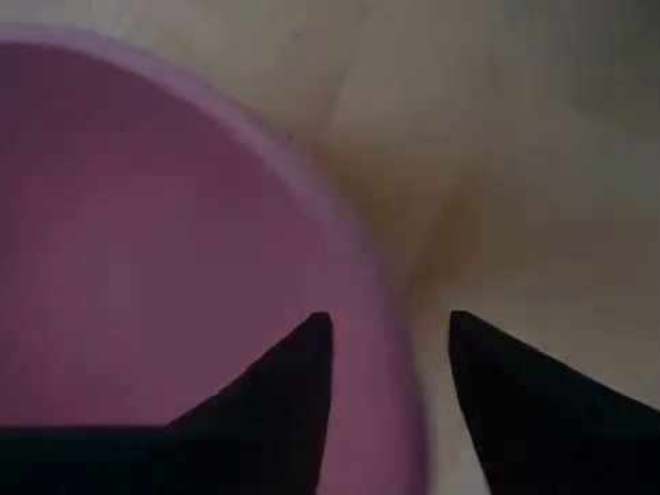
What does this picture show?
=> A dim close-up of part of a round pink object, likely a bowl or plate, on a pale surface, with two dark gripper fingers at the bottom.
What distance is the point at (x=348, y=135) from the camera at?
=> 0.132 m
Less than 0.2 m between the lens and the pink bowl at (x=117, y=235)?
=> yes
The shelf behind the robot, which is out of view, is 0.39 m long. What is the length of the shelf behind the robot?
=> 0.39 m
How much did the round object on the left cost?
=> Can't tell from the photo.
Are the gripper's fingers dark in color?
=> Yes, they are.
